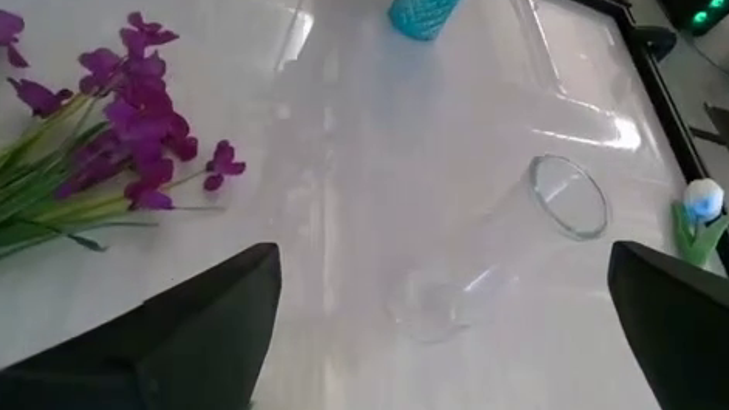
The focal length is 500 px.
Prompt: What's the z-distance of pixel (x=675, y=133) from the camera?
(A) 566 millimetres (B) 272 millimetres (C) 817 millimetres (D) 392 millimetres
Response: A

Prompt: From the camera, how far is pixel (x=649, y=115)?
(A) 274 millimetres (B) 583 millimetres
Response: B

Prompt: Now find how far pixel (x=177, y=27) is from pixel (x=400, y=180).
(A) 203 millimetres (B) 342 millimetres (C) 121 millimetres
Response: A

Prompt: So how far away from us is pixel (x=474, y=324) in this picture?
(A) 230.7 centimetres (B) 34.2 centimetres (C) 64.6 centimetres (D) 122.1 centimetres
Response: B

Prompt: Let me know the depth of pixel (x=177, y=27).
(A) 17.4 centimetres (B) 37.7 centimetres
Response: B

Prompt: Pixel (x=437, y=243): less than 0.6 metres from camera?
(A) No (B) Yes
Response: B

